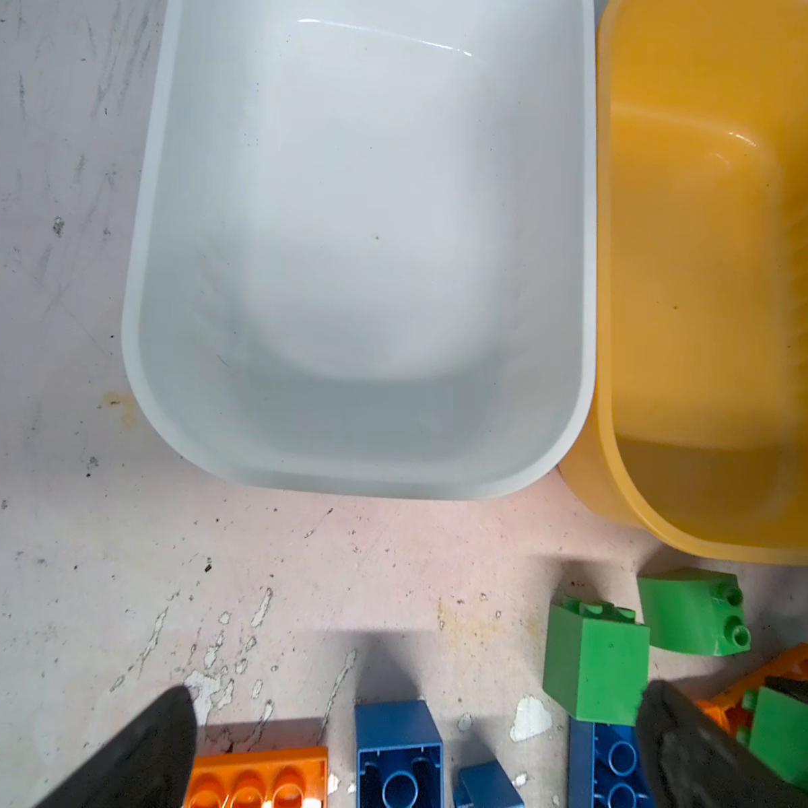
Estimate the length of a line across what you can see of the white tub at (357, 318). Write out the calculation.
True span ≈ 16.2 cm
Edge pixels: (132, 249), (594, 249)
Span in pixels = 594 - 132 = 462 px
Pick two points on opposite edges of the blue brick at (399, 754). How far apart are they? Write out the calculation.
True span ≈ 3.3 cm
Edge pixels: (357, 755), (442, 753)
Span in pixels = sqrt((442 - 357)^2 + (755 - 753)^2) = 85 px
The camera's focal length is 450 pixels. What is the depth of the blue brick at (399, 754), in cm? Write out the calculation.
Distance = focal length * true span / span in pixels = 450 * 3.3 / 85 = 17.5 cm
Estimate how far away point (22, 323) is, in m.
0.200
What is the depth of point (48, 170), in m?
0.210
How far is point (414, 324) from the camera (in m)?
0.224
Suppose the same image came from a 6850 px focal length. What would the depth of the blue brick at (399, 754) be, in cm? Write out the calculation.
Distance = focal length * true span / span in pixels = 6850 * 3.3 / 85 = 265.9 cm
